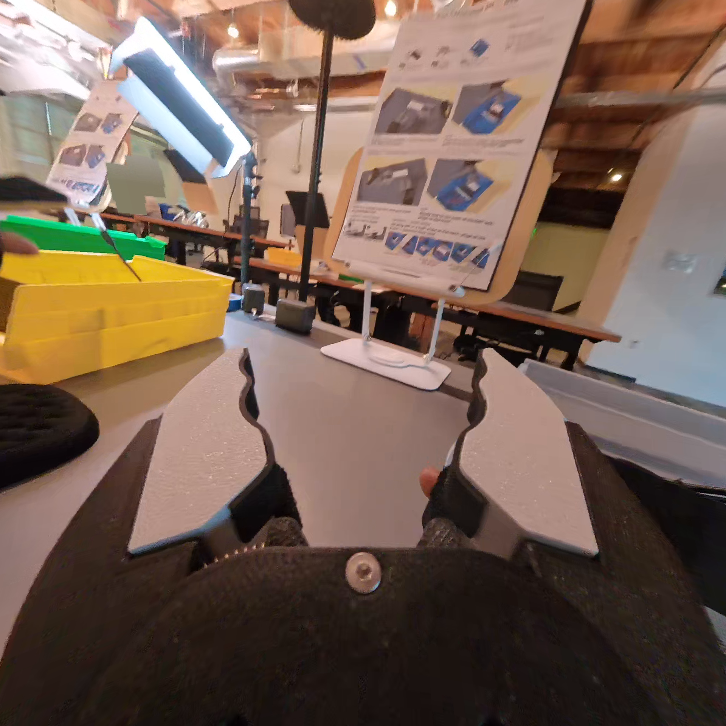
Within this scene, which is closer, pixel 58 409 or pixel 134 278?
pixel 58 409

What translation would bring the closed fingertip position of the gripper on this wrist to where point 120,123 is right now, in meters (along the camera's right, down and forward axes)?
(-0.737, -0.722, 0.783)

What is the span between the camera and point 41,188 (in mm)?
184

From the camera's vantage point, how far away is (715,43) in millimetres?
3009

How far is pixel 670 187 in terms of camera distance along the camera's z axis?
3325mm

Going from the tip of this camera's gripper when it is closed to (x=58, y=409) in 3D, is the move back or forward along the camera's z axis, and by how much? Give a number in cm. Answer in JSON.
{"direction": "forward", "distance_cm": 10.1}

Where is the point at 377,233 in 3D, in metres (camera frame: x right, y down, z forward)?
(0.025, -0.225, 0.526)

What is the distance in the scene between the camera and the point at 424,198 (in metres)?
0.493

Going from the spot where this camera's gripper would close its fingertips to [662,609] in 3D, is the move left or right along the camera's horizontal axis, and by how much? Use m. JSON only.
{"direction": "right", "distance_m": 0.049}

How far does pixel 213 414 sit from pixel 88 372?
370 millimetres

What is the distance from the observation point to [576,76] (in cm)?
379.7

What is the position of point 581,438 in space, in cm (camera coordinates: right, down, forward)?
(5.8, 2.0, 8.1)

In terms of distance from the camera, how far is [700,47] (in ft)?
9.977

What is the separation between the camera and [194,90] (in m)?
0.679

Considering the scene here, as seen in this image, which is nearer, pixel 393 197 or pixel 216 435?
pixel 216 435

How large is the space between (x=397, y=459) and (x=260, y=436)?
9.50 inches

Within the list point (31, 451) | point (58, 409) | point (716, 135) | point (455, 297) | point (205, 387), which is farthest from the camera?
point (716, 135)

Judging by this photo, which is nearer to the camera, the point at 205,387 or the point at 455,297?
the point at 205,387

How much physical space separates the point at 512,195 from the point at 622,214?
5553 millimetres

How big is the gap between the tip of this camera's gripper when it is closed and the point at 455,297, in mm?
367

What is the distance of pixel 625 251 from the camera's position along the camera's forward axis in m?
3.807

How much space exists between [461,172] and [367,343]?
1.094ft

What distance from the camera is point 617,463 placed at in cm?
15.2

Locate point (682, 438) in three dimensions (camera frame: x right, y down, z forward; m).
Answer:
(0.314, 0.074, 0.299)

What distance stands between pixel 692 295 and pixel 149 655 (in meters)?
5.095

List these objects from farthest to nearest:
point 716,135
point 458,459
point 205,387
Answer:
point 716,135, point 205,387, point 458,459

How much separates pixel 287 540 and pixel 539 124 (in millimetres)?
581
